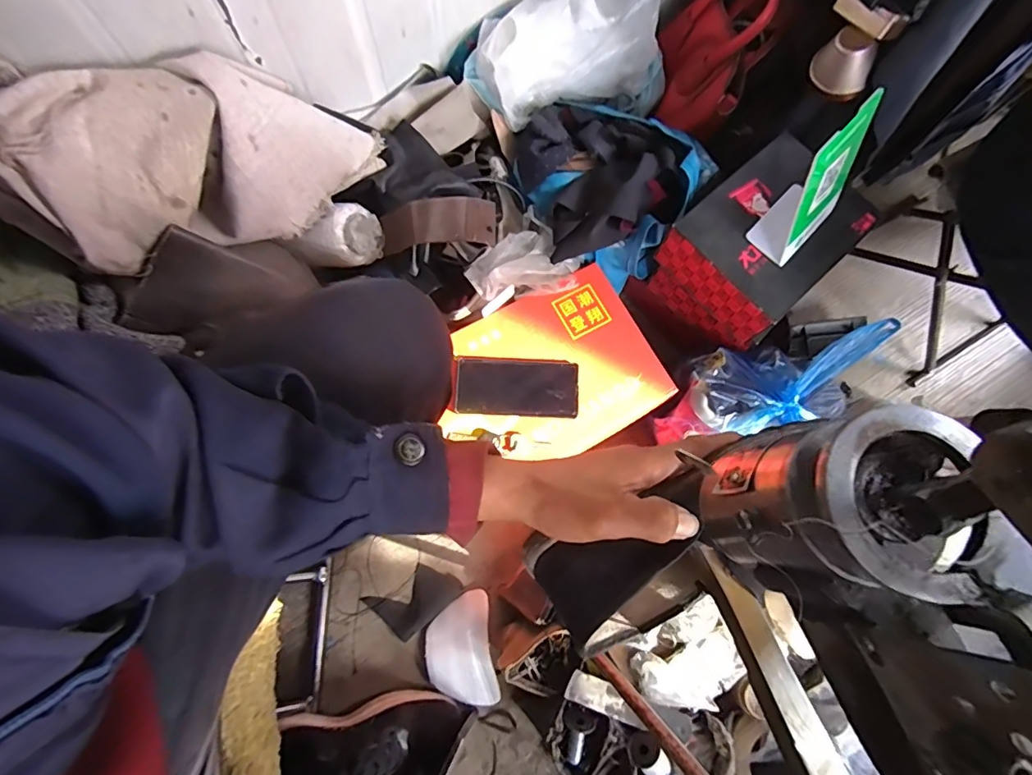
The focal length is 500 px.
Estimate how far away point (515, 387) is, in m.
0.64
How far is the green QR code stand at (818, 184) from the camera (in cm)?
55.4
